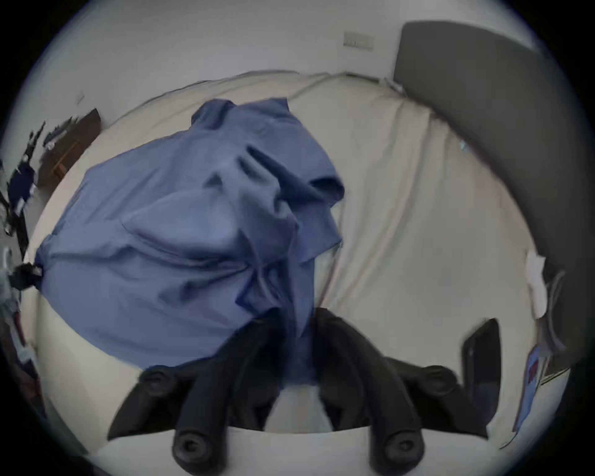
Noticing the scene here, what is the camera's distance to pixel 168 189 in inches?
6.25

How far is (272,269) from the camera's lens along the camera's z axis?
123mm

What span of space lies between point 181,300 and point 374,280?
0.148 meters

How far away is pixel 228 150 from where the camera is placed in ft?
0.595

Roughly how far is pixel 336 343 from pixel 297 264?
0.065m

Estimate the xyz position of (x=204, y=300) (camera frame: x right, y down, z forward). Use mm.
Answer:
(-67, 45, 111)

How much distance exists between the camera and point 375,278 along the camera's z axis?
0.125m

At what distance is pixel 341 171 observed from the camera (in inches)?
7.24

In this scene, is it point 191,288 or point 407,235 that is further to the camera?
point 407,235

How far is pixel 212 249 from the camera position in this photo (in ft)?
0.361

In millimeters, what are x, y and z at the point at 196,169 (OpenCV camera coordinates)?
(-115, -79, 171)

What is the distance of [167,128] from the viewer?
0.860ft

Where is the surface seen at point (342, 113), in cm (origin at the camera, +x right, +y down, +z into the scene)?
(8.8, -24.4, 28.3)

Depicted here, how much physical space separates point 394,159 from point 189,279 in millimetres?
276

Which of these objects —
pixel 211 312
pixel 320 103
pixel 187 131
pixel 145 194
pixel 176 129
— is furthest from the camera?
pixel 320 103

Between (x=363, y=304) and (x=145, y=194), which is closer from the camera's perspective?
(x=363, y=304)

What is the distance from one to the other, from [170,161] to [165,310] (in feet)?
0.633

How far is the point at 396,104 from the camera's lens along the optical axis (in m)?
0.403

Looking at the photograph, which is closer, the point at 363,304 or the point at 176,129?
the point at 363,304

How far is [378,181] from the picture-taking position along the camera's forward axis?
0.181 metres

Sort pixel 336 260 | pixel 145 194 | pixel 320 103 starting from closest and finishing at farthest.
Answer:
1. pixel 336 260
2. pixel 145 194
3. pixel 320 103

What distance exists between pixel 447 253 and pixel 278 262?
169 mm

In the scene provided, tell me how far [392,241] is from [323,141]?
0.530 ft
